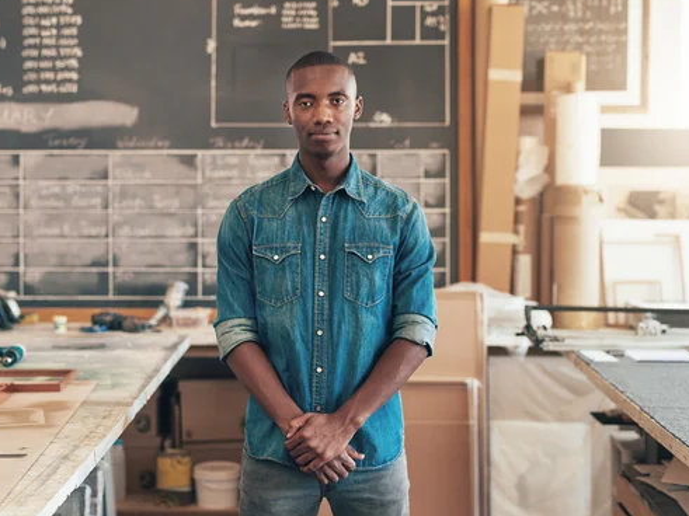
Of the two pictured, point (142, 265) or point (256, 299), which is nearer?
point (256, 299)

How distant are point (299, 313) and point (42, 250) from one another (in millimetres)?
2391

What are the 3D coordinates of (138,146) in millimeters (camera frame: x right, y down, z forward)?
(-925, -500, 3754)

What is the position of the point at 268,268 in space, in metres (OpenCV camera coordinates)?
(-0.16, 0.02, 1.75)

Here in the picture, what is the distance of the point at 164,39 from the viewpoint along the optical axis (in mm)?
3757

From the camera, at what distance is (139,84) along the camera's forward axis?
148 inches

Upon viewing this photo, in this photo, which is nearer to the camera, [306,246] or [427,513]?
[306,246]

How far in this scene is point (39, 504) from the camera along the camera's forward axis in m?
1.19

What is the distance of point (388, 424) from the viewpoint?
175cm

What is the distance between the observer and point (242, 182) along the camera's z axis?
12.3ft

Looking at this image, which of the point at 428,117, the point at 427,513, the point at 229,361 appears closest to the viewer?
the point at 229,361

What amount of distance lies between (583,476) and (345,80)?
80.6 inches

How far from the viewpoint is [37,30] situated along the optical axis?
12.3 ft

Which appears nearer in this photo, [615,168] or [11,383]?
[11,383]

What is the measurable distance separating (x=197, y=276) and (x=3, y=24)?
1.44 meters

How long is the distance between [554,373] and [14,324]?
2.19 metres

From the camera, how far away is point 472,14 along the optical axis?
3724mm

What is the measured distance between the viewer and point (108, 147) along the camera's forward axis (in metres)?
3.76

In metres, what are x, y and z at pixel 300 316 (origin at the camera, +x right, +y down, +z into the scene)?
(-0.09, 0.12, 1.73)

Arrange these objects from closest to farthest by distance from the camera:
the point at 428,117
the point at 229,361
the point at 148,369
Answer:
the point at 229,361 → the point at 148,369 → the point at 428,117

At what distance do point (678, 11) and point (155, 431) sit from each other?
9.61ft

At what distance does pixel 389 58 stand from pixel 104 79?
128 cm

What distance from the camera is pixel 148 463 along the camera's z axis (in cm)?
360
